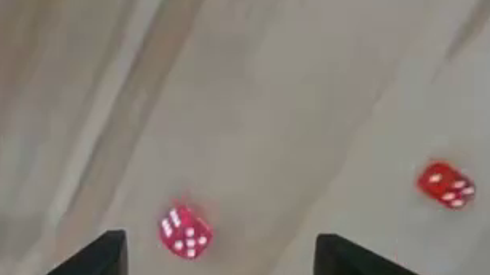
**How far from the camera would you say the red die is?
[a] 19.0 centimeters
[b] 36.1 centimeters**
a

**What's the red die's width (cm)?**
2.1 centimeters

